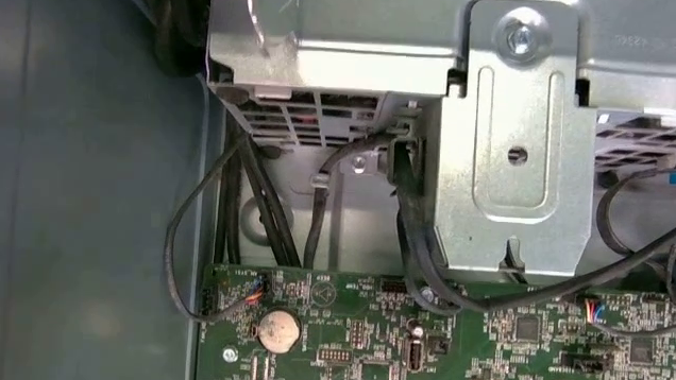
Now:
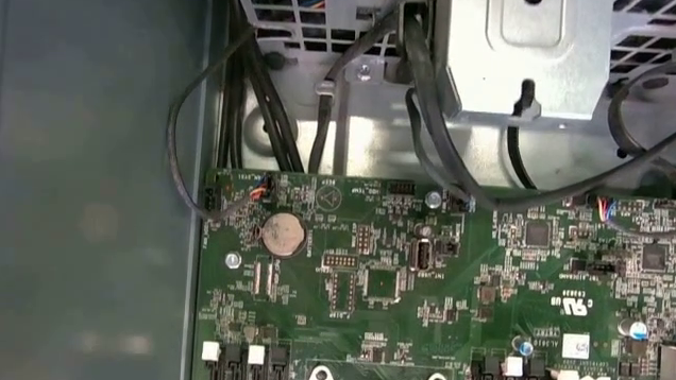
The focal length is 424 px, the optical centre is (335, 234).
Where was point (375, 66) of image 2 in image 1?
[369, 158]
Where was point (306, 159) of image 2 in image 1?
[302, 249]
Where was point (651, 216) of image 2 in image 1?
[638, 309]
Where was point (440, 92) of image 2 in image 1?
[429, 237]
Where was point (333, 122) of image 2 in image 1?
[328, 212]
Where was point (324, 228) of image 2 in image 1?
[319, 323]
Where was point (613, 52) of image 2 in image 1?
[602, 157]
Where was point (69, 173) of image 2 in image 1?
[70, 351]
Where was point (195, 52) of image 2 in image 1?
[191, 160]
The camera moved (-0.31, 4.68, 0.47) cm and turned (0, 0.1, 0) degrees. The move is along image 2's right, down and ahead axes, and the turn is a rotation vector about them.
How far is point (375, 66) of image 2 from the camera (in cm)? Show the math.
Match in image 1: (369, 158)
Lens distortion: small
With the camera's turn undone = (369, 158) rotated by (0, -0.1, 0) degrees = (368, 158)
Parallax in y = 158 - 66 = 92 px
Pixels from centre = 158 - 234 = -76 px
Depth = (focal length * move down - pixels from centre * move ahead) / parallax = (424 * 4.68 - (-76) * 0.47) / 92 = (1984.32 - (-35.72)) / 92 = 2020.04 / 92 = 22.0 cm
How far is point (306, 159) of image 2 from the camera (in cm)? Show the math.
Match in image 1: (302, 249)
Lens distortion: small
With the camera's turn undone = (302, 249) rotated by (0, -0.1, 0) degrees = (301, 249)
Parallax in y = 249 - 159 = 90 px
Pixels from centre = 249 - 234 = 15 px
Depth = (focal length * move down - pixels from centre * move ahead) / parallax = (424 * 4.68 - 15 * 0.47) / 90 = (1984.32 - 7.05) / 90 = 1977.27 / 90 = 22.0 cm
